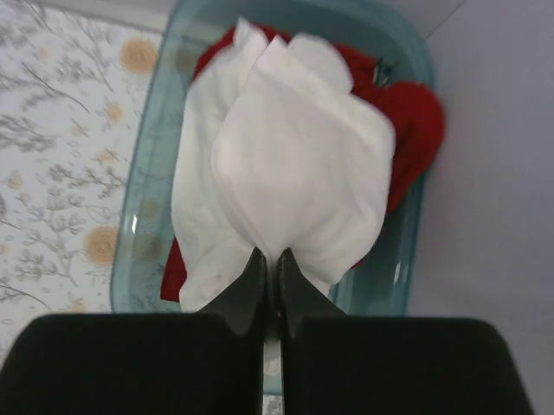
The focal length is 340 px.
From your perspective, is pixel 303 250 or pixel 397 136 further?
pixel 397 136

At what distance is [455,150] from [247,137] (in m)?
0.22

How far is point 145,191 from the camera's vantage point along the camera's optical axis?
13.83 inches

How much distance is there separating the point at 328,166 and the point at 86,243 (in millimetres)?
287

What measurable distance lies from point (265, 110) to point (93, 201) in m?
0.26

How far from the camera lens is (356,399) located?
0.095 feet

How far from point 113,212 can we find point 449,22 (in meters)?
0.38

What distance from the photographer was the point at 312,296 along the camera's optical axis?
0.299 feet

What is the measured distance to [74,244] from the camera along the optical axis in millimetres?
337

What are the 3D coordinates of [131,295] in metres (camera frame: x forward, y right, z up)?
(0.342, -0.148, -0.085)

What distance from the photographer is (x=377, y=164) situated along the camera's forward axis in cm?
17.0

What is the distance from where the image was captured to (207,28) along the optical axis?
316 millimetres

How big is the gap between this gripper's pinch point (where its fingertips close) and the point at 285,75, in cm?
9.1

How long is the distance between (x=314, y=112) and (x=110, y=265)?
27.6cm

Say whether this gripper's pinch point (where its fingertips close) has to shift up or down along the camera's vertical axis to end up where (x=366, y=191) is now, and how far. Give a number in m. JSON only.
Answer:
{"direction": "up", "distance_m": 0.029}

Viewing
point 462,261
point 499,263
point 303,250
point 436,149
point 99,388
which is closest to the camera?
point 99,388

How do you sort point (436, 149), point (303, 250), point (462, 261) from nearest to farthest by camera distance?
1. point (303, 250)
2. point (462, 261)
3. point (436, 149)

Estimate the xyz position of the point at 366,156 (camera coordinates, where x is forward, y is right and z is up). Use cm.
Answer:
(16.9, 4.4, 2.7)

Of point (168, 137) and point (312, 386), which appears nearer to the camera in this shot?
point (312, 386)

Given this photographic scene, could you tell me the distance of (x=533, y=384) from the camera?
0.612ft

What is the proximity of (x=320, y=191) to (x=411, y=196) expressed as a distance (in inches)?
8.02

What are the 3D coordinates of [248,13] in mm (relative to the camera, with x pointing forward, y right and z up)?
(322, -27, 189)

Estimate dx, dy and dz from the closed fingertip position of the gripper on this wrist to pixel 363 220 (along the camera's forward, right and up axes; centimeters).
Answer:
(0.6, 4.0, 1.5)

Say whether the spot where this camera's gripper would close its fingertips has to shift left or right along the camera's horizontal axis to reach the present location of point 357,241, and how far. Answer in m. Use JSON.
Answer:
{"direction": "right", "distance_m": 0.037}

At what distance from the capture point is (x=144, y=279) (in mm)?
345

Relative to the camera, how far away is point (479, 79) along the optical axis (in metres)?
0.27

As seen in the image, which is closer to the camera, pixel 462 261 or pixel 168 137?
pixel 462 261
